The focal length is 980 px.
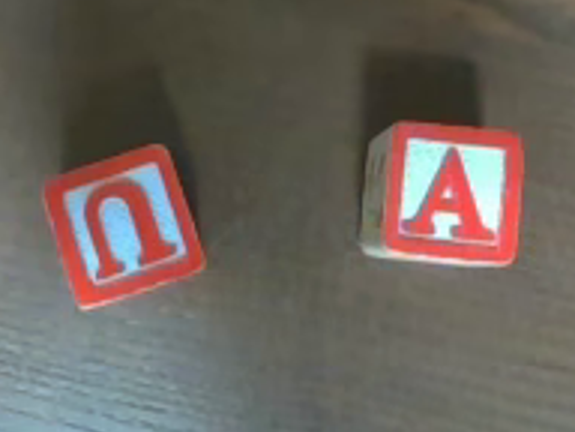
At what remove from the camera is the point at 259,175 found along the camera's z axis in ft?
0.82

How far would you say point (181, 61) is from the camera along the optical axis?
0.25m

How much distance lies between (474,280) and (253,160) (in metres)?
0.06

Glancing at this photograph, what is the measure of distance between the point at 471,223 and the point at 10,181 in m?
0.11

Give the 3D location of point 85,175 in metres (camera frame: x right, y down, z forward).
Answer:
(-0.045, -0.009, 0.214)

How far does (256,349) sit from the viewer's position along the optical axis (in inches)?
9.75

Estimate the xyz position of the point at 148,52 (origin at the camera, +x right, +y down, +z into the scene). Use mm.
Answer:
(-36, -42, 249)

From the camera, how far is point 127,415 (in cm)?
24.3

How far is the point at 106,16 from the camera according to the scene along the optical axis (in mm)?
248

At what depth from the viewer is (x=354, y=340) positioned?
9.87 inches

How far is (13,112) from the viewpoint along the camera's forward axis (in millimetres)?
244

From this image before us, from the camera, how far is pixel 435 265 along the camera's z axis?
0.833 ft

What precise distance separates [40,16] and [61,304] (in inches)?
2.94

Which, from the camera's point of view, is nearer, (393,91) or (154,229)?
(154,229)

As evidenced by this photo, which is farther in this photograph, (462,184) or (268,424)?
(268,424)

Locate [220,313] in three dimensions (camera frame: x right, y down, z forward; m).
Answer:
(-0.018, 0.024, 0.247)

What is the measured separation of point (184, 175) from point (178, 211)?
3.3 cm

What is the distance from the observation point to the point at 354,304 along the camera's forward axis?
0.824 ft

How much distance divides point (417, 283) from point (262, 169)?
4.8cm

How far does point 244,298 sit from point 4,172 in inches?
2.71

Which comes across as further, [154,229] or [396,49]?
[396,49]
